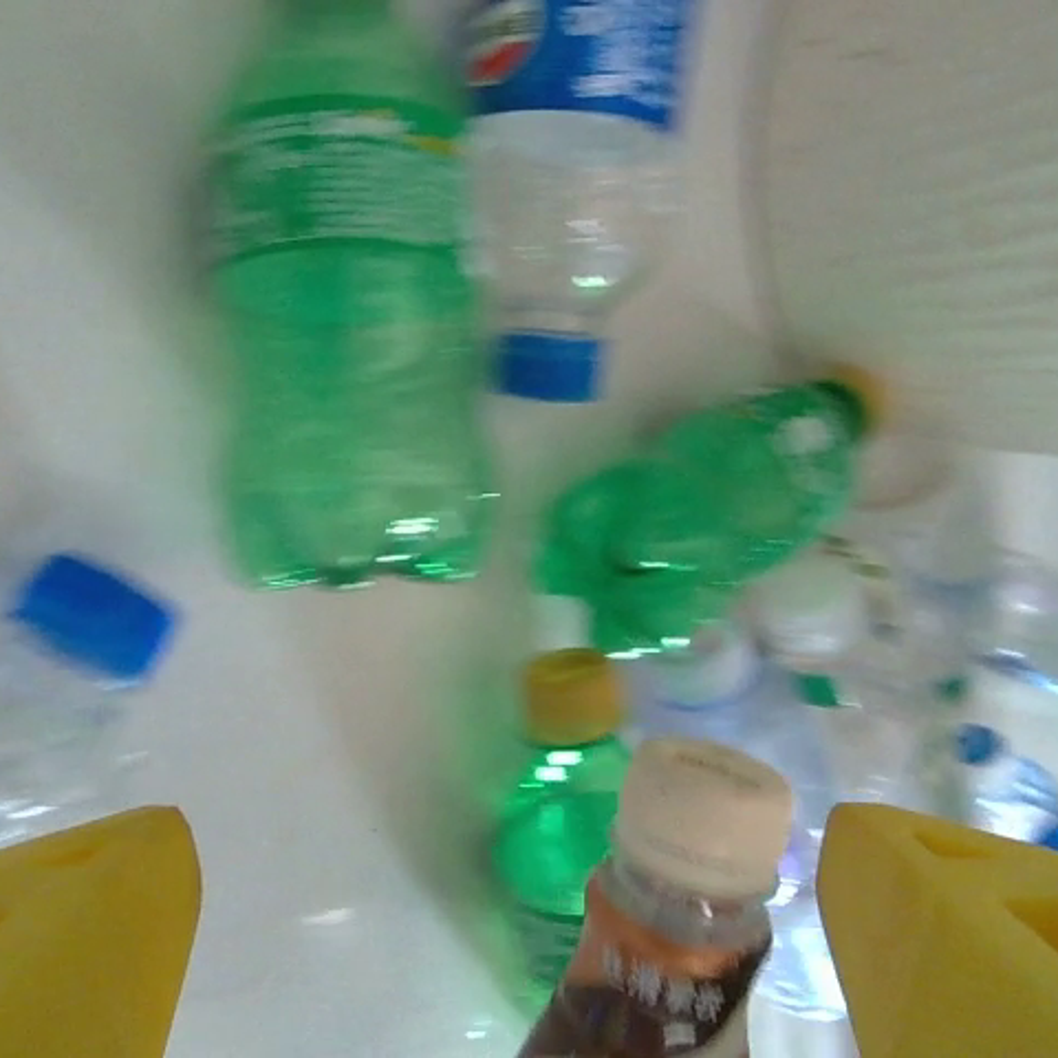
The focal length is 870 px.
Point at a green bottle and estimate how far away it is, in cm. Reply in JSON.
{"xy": [338, 175], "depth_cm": 17.0}
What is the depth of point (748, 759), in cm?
16.9
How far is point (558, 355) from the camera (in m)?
0.239
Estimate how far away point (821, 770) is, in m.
0.324
